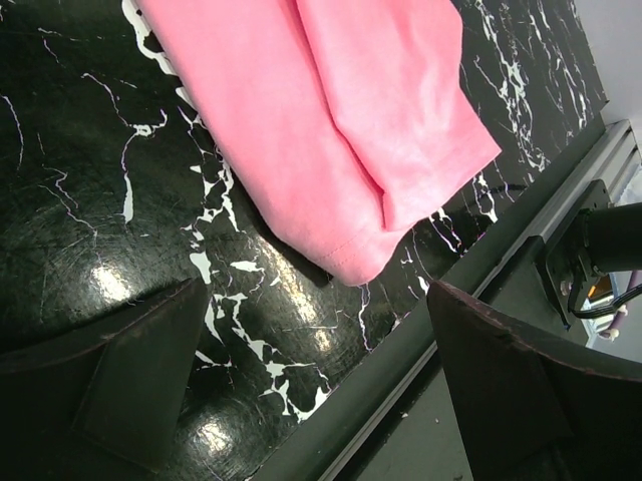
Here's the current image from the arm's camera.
further back: pixel <451, 180> or pixel <271, 36>: Pixel <451, 180>
deeper object, pixel <288, 449> vs pixel <464, 250>: Pixel <464, 250>
pixel <311, 425> to pixel <288, 449> straight line: 1.6 centimeters
distance from pixel <496, 262> to pixel <271, 36>: 25.2 centimeters
Euclidean pixel <464, 250>–pixel <418, 340>: 7.4 centimeters
